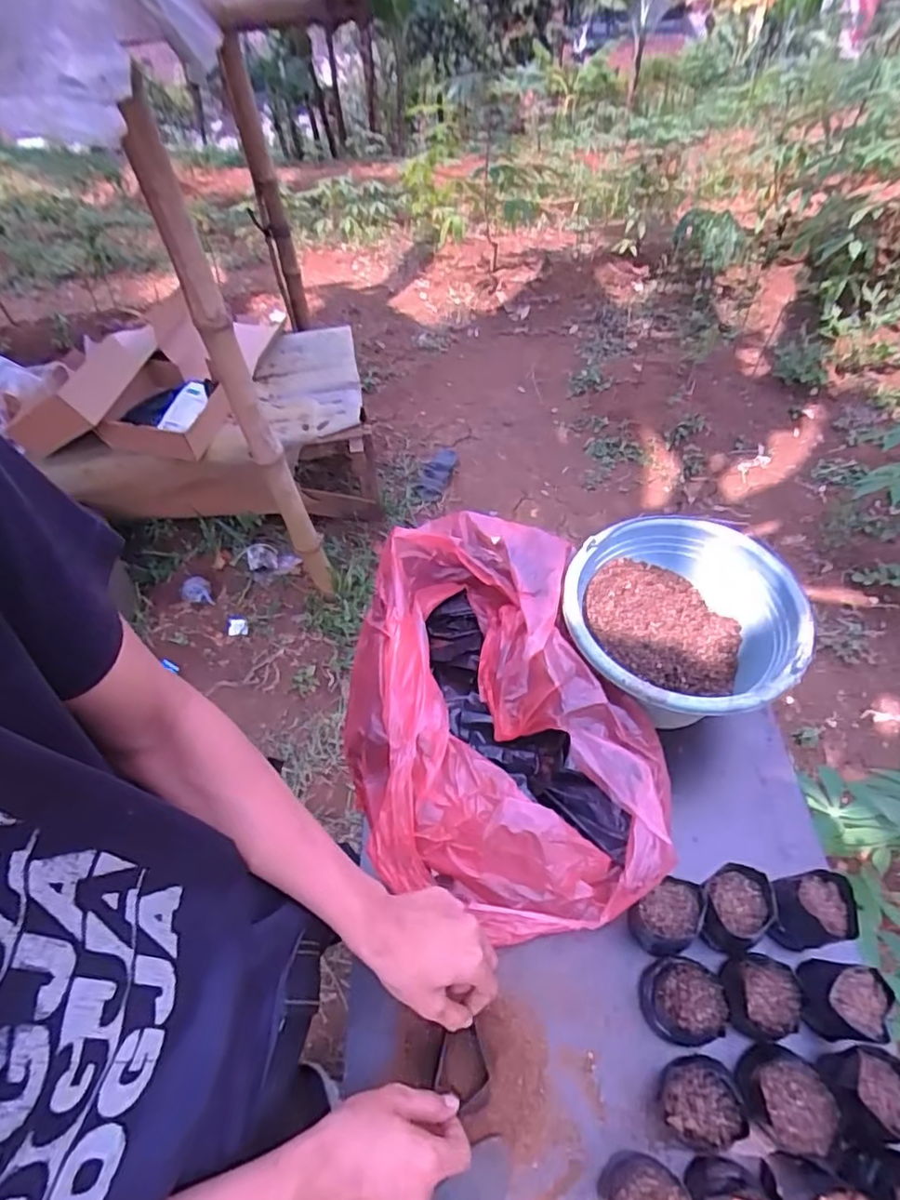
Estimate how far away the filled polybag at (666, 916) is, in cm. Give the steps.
Edge pixels: (668, 877), (668, 956)
Physical size ≈ 7.7 cm
Size in pixels = 956 − 877 = 79 px
Focal length ≈ 600 px
Depth = focal length × physical size ÷ size in pixels = 600 × 7.7 ÷ 79 = 58.5 cm
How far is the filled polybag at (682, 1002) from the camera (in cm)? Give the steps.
Edge pixels: (639, 1003), (726, 1003)
Physical size ≈ 8.1 cm
Size in pixels = 726 − 639 = 87 px
Depth = focal length × physical size ÷ size in pixels = 600 × 8.1 ÷ 87 = 55.9 cm
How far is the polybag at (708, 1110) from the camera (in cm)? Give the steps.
Edge pixels: (702, 1055), (703, 1152)
Physical size ≈ 8.2 cm
Size in pixels = √((703 − 702)² + (1152 − 1055)²) = 97 px
Depth = focal length × physical size ÷ size in pixels = 600 × 8.2 ÷ 97 = 50.7 cm
